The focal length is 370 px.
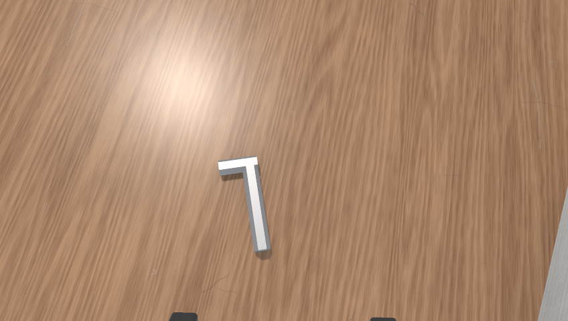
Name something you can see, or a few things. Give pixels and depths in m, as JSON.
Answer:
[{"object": "hex key", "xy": [252, 197], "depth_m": 0.191}]

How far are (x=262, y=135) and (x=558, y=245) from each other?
170 millimetres

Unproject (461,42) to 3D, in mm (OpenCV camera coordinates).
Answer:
(114, -76, 238)

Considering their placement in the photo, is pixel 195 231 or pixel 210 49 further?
pixel 210 49

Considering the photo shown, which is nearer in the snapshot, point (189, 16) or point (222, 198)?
point (222, 198)

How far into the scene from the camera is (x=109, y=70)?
0.707 feet

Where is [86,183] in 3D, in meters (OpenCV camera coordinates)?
(-0.103, 0.012, 0.195)

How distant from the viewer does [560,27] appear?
24.7 cm

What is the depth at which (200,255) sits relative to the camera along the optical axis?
7.38 inches

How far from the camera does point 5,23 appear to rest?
0.722 feet

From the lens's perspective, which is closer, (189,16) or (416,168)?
(416,168)

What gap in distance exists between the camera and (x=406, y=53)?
233 millimetres

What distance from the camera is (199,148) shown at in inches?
8.05

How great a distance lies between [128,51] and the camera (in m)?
0.220

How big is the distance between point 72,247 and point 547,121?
0.275m

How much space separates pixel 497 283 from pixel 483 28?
159 millimetres

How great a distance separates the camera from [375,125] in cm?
21.6

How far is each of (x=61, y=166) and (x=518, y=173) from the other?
0.252 m
